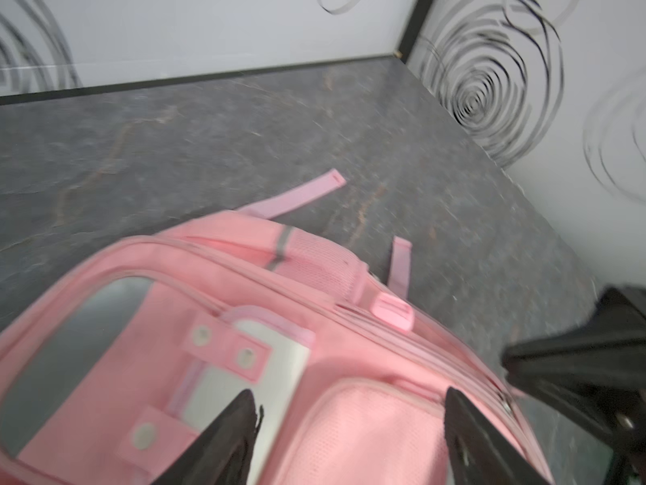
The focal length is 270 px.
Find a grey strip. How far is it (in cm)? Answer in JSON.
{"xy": [70, 352], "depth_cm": 16.1}
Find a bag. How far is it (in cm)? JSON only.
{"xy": [218, 307], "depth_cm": 18.9}
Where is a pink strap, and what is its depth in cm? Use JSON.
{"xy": [269, 207], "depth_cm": 34.3}
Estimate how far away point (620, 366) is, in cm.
14.2
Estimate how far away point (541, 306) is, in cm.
41.1
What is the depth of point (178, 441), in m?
0.15
